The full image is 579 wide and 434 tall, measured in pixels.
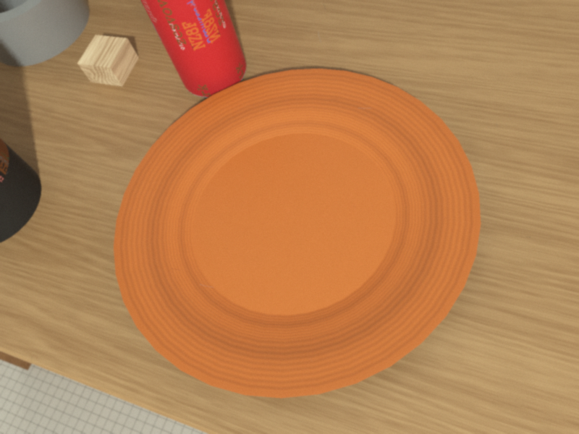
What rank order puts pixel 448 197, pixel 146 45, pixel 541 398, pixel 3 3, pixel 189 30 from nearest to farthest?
pixel 541 398 < pixel 448 197 < pixel 189 30 < pixel 146 45 < pixel 3 3

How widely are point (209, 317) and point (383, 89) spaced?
197 millimetres

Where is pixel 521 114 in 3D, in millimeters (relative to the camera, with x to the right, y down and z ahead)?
(157, -69, 371)

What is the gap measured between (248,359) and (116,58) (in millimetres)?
273

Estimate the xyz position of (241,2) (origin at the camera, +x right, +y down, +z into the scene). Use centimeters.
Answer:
(-4.2, -18.8, 47.9)

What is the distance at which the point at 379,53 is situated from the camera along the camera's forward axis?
0.421 metres

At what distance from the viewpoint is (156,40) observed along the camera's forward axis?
476 millimetres

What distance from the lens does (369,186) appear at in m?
0.361

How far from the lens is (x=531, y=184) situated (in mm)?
345

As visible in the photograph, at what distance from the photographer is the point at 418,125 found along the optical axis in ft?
1.199

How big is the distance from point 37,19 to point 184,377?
33.0 cm

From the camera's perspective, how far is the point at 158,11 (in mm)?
356

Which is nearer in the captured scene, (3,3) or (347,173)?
(347,173)

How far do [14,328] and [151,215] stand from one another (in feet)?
0.385

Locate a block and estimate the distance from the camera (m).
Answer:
(108, 60), 0.442 m

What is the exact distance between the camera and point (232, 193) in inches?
14.92

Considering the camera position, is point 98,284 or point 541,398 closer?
point 541,398

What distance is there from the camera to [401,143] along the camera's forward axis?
365 mm
